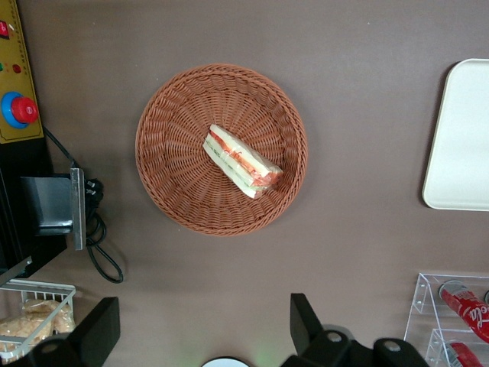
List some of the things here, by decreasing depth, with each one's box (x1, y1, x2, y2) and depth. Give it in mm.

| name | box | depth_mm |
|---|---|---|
| clear acrylic rack | [404, 273, 489, 367] | 637 |
| plastic-wrapped bread | [23, 299, 76, 333] | 612 |
| plastic-wrapped bread | [0, 314, 53, 345] | 588 |
| round wicker basket | [136, 64, 307, 236] | 552 |
| white tray | [423, 59, 489, 211] | 550 |
| red soda can | [439, 280, 489, 343] | 535 |
| white wire basket | [0, 279, 76, 362] | 512 |
| yellow control box | [0, 0, 44, 144] | 479 |
| plastic-wrapped bread | [209, 124, 283, 187] | 450 |
| wrapped sandwich | [203, 125, 283, 198] | 450 |

